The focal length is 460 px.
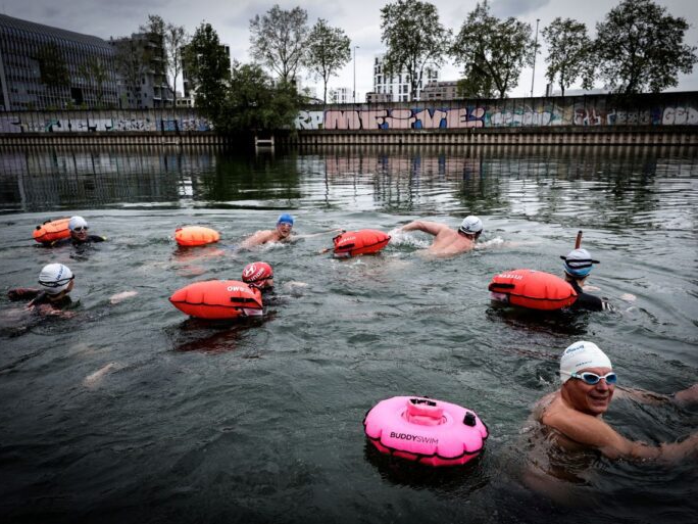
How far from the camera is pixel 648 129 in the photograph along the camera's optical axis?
47.0 meters

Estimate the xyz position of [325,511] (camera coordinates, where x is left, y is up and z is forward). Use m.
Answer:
(0.19, -1.94, 3.61)

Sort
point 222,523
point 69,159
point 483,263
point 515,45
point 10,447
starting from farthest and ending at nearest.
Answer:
point 515,45, point 69,159, point 483,263, point 10,447, point 222,523

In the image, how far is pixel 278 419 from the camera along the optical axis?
15.6 feet

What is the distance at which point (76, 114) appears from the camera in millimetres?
64832

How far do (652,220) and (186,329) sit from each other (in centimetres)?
1389

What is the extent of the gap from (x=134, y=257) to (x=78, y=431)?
22.3ft

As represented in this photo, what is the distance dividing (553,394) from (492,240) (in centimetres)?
727

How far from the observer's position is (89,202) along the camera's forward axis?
18.9 meters

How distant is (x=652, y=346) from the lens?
6156 mm

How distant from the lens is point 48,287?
7385 mm

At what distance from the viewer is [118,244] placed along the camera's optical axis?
12.0m

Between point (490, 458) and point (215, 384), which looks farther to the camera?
point (215, 384)

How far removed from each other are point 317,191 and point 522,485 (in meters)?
18.7

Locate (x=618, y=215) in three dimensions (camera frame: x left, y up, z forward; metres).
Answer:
(-8.75, 1.52, 14.89)

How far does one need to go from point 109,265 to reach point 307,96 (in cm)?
5274

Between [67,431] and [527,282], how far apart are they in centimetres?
615

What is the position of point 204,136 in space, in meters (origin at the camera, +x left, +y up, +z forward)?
(19.06, 16.58, 61.45)

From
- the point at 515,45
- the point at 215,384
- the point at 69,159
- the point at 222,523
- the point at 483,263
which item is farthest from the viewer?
the point at 515,45

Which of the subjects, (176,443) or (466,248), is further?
(466,248)

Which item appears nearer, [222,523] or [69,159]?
[222,523]

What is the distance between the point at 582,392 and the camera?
4.10 metres

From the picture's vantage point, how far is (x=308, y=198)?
1943 cm
